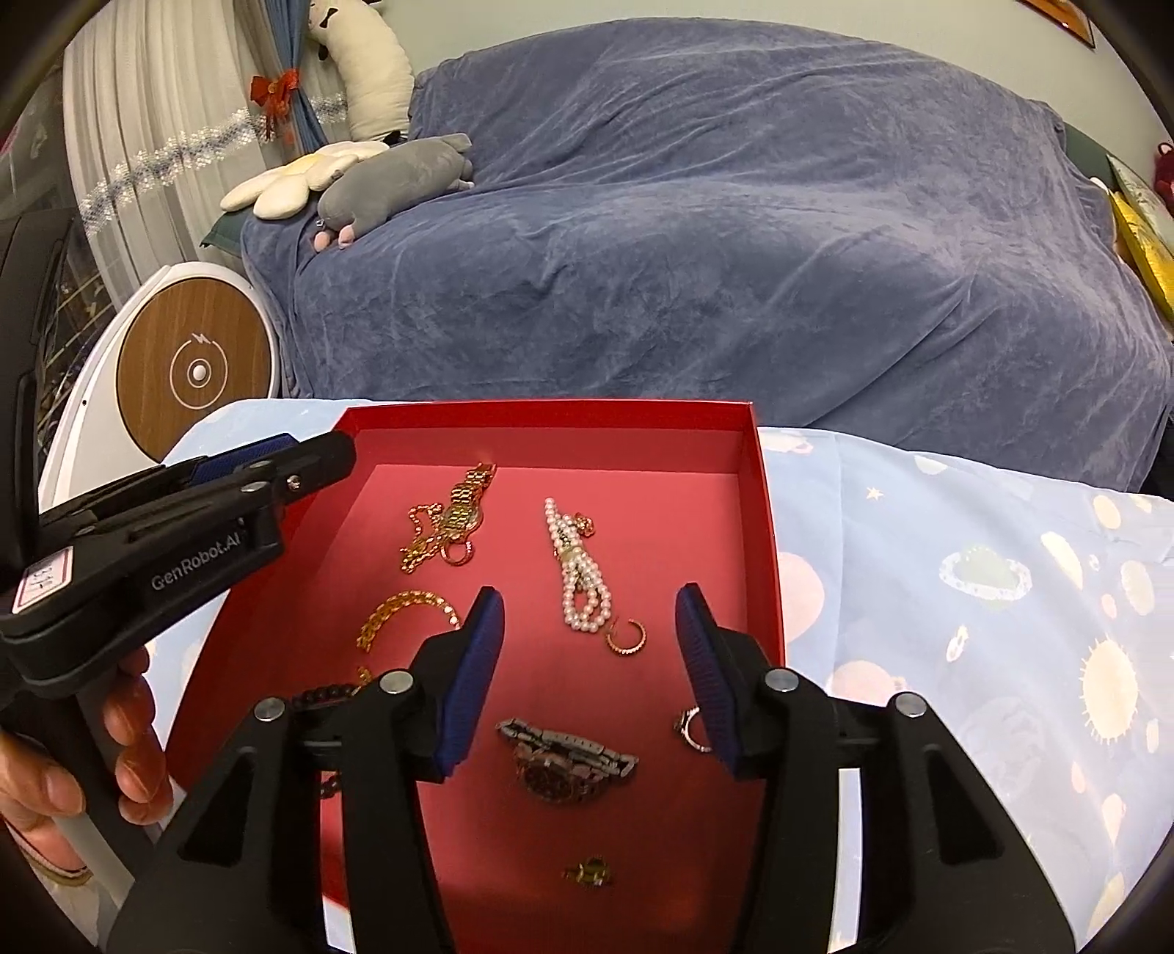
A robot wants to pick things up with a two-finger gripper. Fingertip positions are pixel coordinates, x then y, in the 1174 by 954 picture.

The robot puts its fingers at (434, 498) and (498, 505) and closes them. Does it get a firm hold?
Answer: Yes

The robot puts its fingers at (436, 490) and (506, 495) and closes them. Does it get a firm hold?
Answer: Yes

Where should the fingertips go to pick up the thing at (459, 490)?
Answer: [[440, 496], [495, 501]]

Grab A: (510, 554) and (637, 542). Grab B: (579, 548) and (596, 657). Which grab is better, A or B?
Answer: A

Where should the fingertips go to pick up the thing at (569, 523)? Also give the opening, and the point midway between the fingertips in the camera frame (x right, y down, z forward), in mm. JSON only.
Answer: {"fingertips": [[538, 579], [621, 561]], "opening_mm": 39, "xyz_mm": [-4, 43, 206]}

